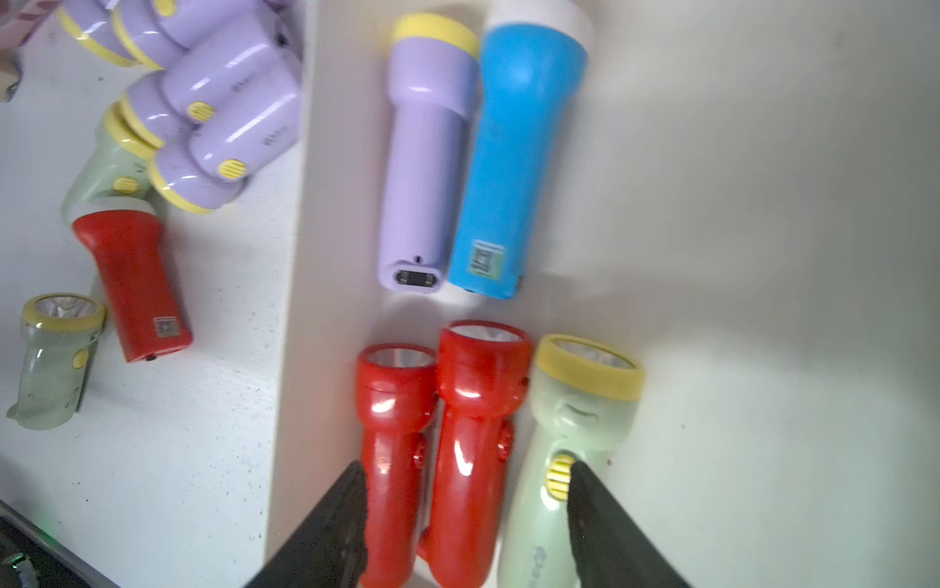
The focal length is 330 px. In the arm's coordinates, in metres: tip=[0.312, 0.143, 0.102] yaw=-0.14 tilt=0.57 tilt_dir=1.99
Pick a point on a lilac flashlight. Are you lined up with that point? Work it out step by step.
Lilac flashlight: at (435, 50)
Spot straight below the gripper: (509, 415)
Gap right in the picture: about -0.032 m
Gap up in the picture: about 0.152 m
Picture right, in the arm's axes = (cos(yaw), sin(yaw)) = (cos(-0.14), sin(-0.14)) = (0.990, -0.140)
Picture up, in the arm's axes = (-sin(yaw), cos(yaw)) = (0.140, 0.990)
Move = gap right * picture right + gap up * picture up = -0.032 * (0.990, -0.140) + 0.152 * (0.140, 0.990) = (-0.010, 0.155) m
Target = tip + move = (0.312, 0.143) + (-0.010, 0.155) = (0.302, 0.298) m
Distance to move = sqrt((-0.010)^2 + 0.155^2) = 0.155 m
Lined up (within 0.02 m)? 0.155 >= 0.02, so no
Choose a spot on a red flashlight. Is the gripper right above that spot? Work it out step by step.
Red flashlight: at (396, 386)
Spot straight below the gripper: (509, 415)
Gap right in the picture: about -0.054 m
Gap up in the picture: about 0.009 m
Picture right, in the arm's axes = (cos(yaw), sin(yaw)) = (cos(-0.14), sin(-0.14)) = (0.990, -0.140)
Picture up, in the arm's axes = (-sin(yaw), cos(yaw)) = (0.140, 0.990)
Move = gap right * picture right + gap up * picture up = -0.054 * (0.990, -0.140) + 0.009 * (0.140, 0.990) = (-0.052, 0.016) m
Target = tip + move = (0.312, 0.143) + (-0.052, 0.016) = (0.260, 0.159) m
Distance to move = sqrt((-0.052)^2 + 0.016^2) = 0.054 m
Lined up (within 0.02 m)? 0.054 >= 0.02, so no
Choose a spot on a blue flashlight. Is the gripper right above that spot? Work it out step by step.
Blue flashlight: at (533, 58)
Spot straight below the gripper: (509, 415)
Gap right in the picture: about 0.012 m
Gap up in the picture: about 0.138 m
Picture right, in the arm's axes = (cos(yaw), sin(yaw)) = (cos(-0.14), sin(-0.14)) = (0.990, -0.140)
Picture up, in the arm's axes = (-sin(yaw), cos(yaw)) = (0.140, 0.990)
Move = gap right * picture right + gap up * picture up = 0.012 * (0.990, -0.140) + 0.138 * (0.140, 0.990) = (0.031, 0.135) m
Target = tip + move = (0.312, 0.143) + (0.031, 0.135) = (0.343, 0.278) m
Distance to move = sqrt(0.031^2 + 0.135^2) = 0.139 m
Lined up (within 0.02 m)? 0.139 >= 0.02, so no
